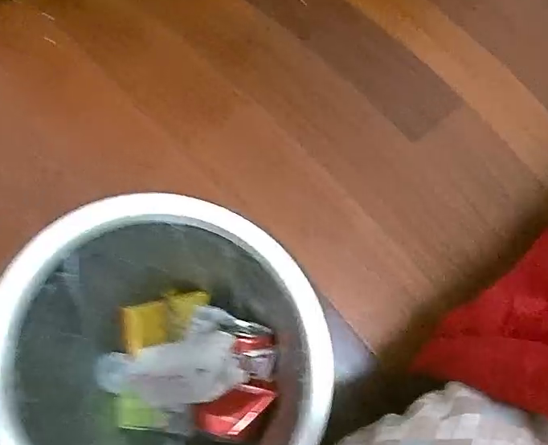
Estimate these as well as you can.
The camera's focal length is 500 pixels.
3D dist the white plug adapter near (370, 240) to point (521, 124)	no white plug adapter in view
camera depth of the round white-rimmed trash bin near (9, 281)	31.9 cm
